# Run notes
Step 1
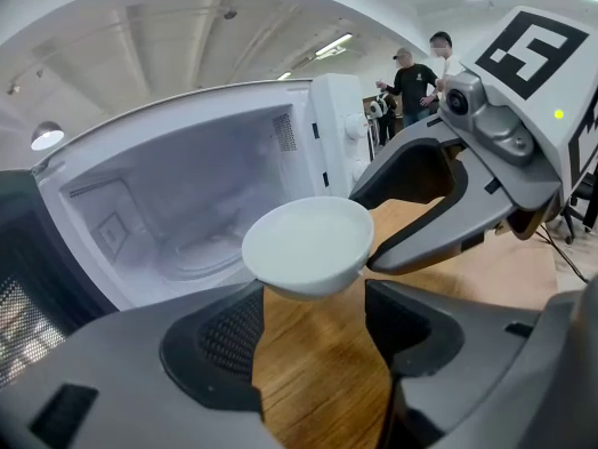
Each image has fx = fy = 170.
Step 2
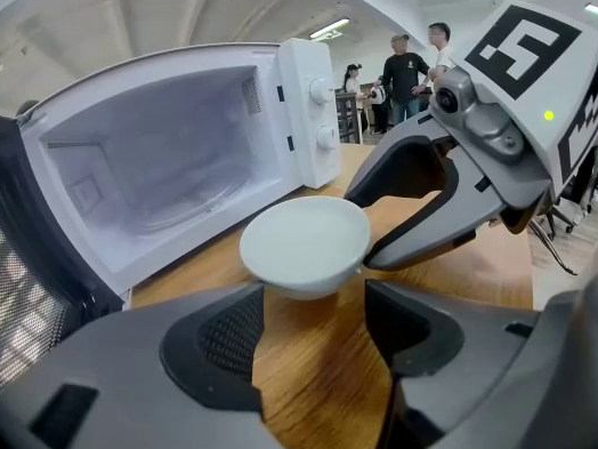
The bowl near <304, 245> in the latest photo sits 10.5 cm from the camera.
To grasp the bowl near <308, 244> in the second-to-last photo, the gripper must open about 7.3 cm.
